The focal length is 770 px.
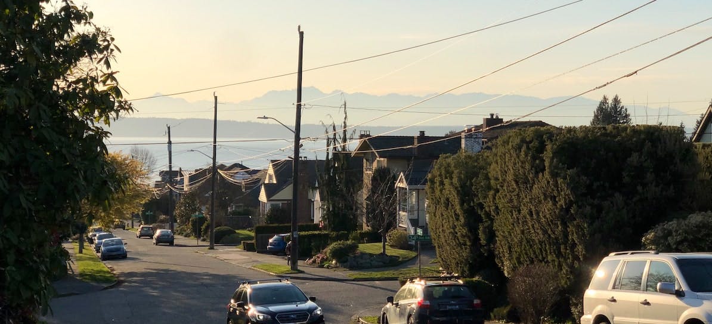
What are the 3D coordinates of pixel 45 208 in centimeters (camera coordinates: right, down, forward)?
(-372, 56, 921)

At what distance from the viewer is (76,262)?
2050 inches

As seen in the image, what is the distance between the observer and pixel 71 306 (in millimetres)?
29906

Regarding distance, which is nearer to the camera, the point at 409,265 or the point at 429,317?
the point at 429,317

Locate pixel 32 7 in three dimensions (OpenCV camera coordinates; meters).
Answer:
(-3.85, -1.84, 9.14)

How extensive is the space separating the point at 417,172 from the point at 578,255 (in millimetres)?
35513

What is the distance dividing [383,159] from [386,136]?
4.80 meters

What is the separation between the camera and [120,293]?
34.4 metres

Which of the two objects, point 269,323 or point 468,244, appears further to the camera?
point 468,244

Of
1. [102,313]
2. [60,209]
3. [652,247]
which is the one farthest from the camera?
[102,313]

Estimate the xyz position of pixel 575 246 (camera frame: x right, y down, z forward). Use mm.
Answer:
(5214, 2015, 18297)

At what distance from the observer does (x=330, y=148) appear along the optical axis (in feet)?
185

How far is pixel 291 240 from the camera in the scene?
4269 centimetres

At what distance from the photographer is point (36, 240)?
893 cm

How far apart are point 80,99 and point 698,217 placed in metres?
12.3

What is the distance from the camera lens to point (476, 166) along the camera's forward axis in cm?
2505

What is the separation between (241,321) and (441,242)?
32.3 ft

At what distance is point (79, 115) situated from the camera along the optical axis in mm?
9953

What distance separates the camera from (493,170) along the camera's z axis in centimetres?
2267

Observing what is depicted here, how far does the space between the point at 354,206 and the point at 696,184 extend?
38.7 m

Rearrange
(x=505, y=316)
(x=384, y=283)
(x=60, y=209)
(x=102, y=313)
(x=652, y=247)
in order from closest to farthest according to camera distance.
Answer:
(x=60, y=209) < (x=652, y=247) < (x=505, y=316) < (x=102, y=313) < (x=384, y=283)

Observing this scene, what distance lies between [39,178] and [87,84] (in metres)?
1.53

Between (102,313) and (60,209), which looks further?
(102,313)
